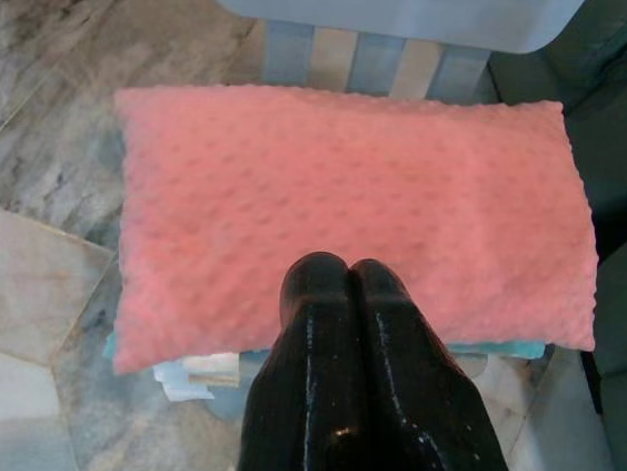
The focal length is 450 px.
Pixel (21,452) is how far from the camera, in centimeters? I'd say 62.9 cm.
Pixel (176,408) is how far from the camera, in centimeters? 68.1 cm.
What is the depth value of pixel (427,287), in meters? 0.358 m or so.
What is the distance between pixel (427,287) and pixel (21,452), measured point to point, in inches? Somewhere around 24.8 in.
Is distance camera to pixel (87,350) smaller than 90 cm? Yep.
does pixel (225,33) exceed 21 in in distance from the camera Yep.
